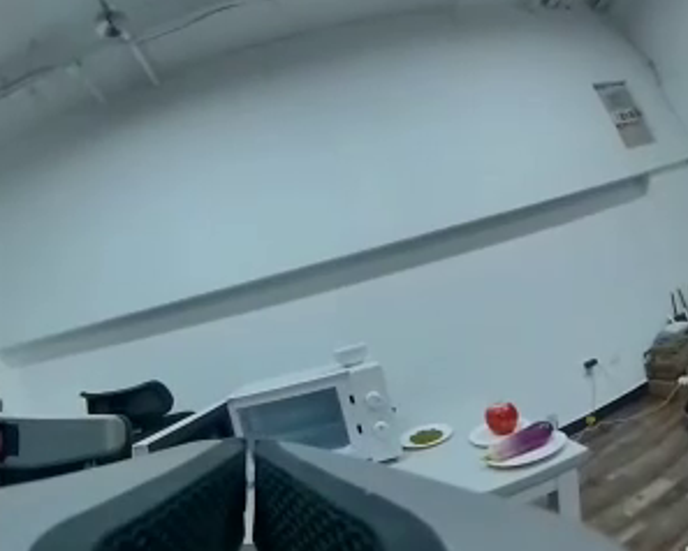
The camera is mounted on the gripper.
[request] Of the eggplant at [529, 438] and the surface at [211, 339], which has the smaller depth?
[reply] the eggplant at [529, 438]
[request] From the camera, how far is the surface at [350, 59]?
[reply] about 219 cm
[request] Which of the surface at [325, 510] and the surface at [320, 313] is at the front, depth-wise?
[reply] the surface at [325, 510]
[request] Which one is closer up, the surface at [274, 255] or the surface at [332, 415]?
[reply] the surface at [332, 415]
[request] Estimate the true distance between the eggplant at [529, 438] and the surface at [350, 59].
[reply] about 235 cm
[request] The surface at [274, 255] and the surface at [172, 320]: distance?
[reply] about 75 cm
[request] In the actual world, the surface at [325, 510] is how far from the surface at [332, 415]?
[reply] about 88 cm
